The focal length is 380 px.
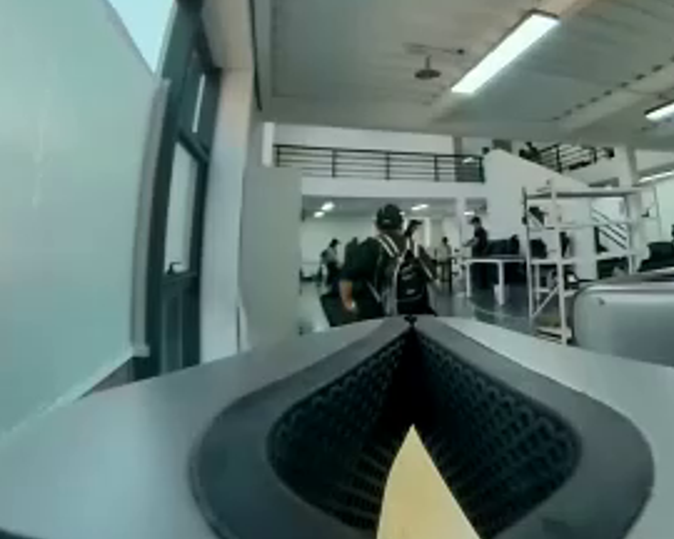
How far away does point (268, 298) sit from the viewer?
265.9 centimetres

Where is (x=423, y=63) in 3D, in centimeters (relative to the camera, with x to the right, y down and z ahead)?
(71.0, -173.6, 283.1)

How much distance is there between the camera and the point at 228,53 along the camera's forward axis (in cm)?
231.9

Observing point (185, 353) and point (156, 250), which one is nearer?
point (156, 250)

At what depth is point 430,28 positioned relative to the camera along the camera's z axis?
7.438 feet

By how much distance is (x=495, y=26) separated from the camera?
84.75 inches

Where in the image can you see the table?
[430,517]

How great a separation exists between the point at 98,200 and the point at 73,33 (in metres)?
0.554

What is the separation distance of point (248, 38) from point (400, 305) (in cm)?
192.0

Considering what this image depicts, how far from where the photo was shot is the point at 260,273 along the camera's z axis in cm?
265.1

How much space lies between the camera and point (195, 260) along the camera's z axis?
8.326ft

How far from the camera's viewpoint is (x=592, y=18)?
1.894 m

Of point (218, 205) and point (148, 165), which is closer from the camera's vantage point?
point (148, 165)

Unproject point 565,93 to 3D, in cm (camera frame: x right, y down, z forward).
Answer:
(244.0, -176.5, 324.5)

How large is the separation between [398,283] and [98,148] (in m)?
1.681

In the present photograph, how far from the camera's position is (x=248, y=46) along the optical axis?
2.201 m

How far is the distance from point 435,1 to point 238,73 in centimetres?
154.8

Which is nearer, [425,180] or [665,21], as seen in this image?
[665,21]
